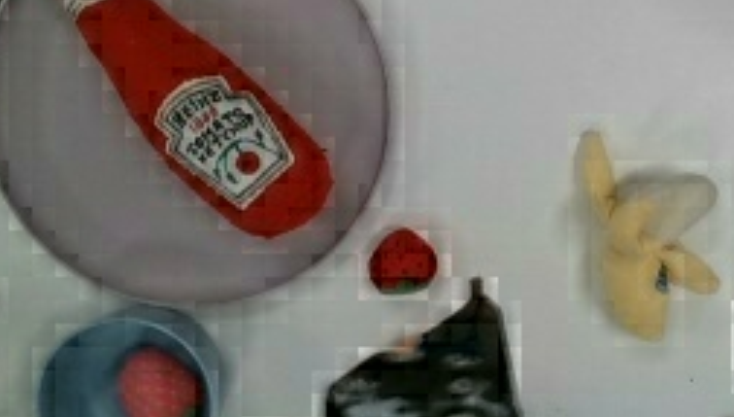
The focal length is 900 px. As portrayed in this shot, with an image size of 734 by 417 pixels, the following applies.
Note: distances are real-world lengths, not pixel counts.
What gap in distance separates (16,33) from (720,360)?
48.8 cm

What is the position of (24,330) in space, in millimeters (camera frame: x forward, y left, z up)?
(603, 217, -78)

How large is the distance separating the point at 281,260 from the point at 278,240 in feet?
0.04

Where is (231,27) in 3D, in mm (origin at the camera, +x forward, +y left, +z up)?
(582, 86, 116)

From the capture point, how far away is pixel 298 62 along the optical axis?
581 mm

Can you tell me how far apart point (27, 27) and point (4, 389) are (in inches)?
9.04

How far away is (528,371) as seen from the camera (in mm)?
573

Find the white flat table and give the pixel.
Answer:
[697, 10]

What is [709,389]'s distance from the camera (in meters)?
0.56

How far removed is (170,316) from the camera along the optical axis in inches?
22.99

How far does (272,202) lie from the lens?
0.54 meters

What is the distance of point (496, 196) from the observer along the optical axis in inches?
22.67

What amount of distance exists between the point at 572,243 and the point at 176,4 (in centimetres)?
29.5

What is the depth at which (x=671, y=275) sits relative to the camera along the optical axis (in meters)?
0.56

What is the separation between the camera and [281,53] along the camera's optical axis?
1.906ft
